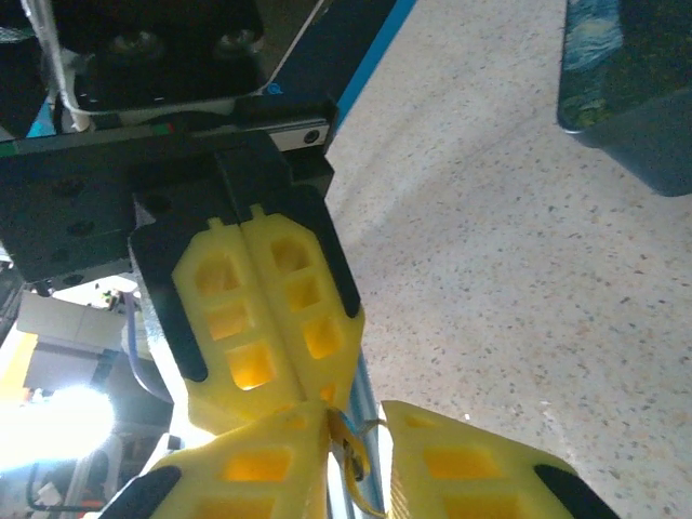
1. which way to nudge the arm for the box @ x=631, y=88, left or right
Right.
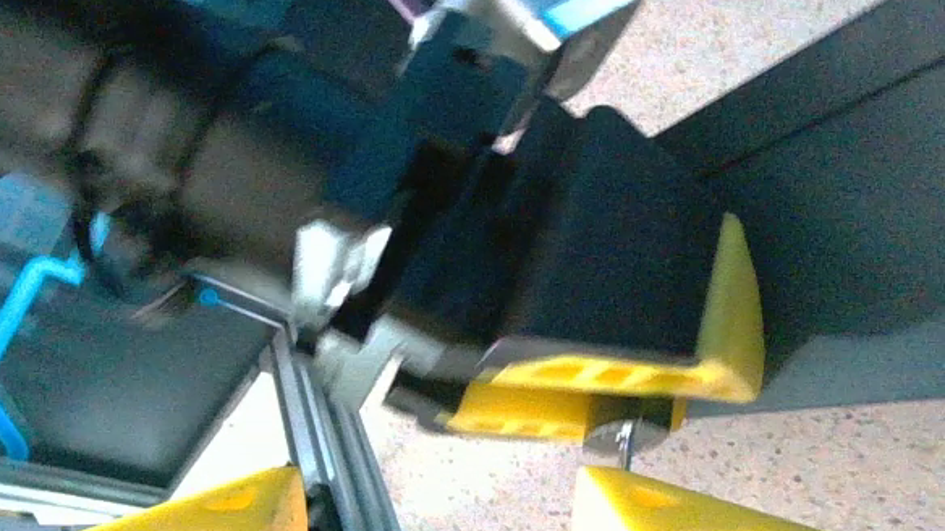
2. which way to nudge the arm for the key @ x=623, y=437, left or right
Right.
